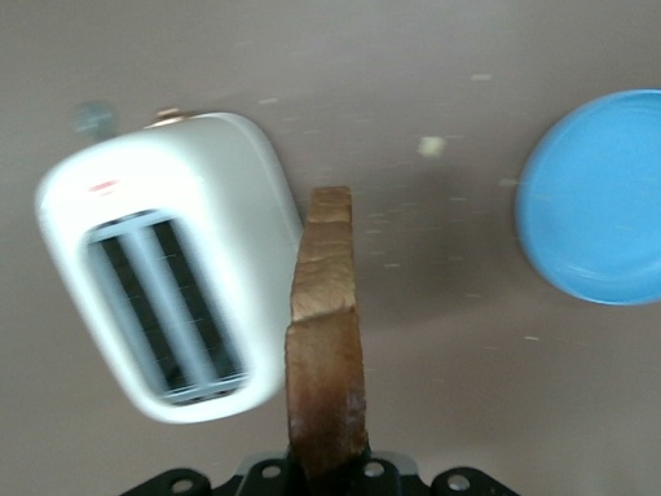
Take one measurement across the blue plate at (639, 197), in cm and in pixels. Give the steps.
True span ≈ 19.8 cm
Opposite edges: (636, 91), (636, 304)
Span in pixels = 304 - 91 = 213 px
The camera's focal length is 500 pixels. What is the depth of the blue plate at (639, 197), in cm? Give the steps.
Distance = focal length × true span / span in pixels = 500 × 19.8 / 213 = 46.5 cm
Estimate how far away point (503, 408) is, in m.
0.55
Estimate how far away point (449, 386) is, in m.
0.55
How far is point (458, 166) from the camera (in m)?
0.47
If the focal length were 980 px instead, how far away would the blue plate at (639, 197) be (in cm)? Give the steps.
Distance = focal length × true span / span in pixels = 980 × 19.8 / 213 = 91.1 cm
